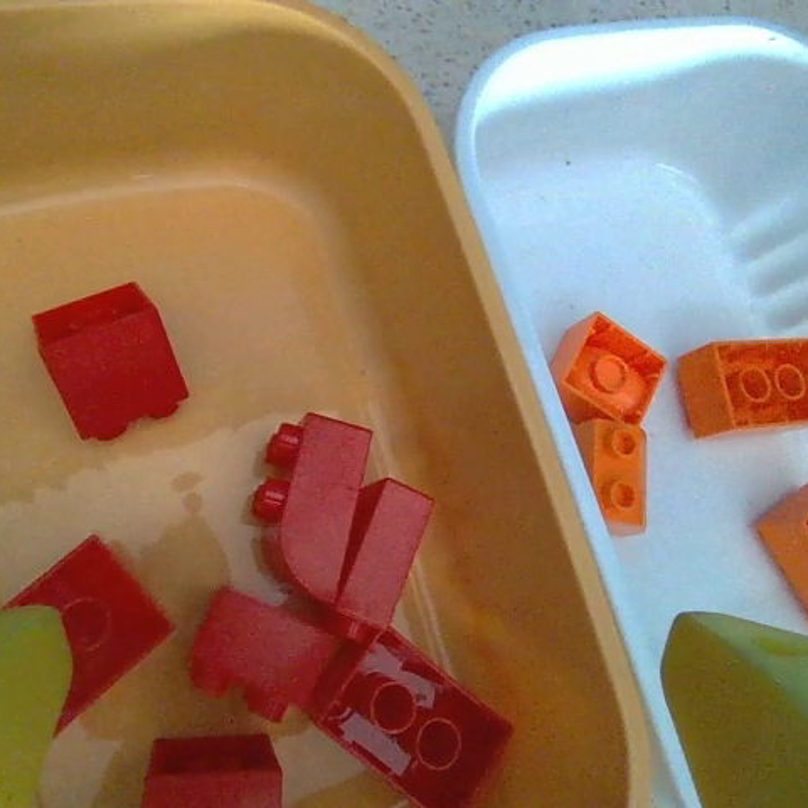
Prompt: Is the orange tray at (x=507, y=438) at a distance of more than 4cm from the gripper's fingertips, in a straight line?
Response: yes

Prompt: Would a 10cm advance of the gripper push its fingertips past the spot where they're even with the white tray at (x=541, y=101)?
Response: no

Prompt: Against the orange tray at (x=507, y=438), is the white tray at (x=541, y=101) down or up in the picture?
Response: up

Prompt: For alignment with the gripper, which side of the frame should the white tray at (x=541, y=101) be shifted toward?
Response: left

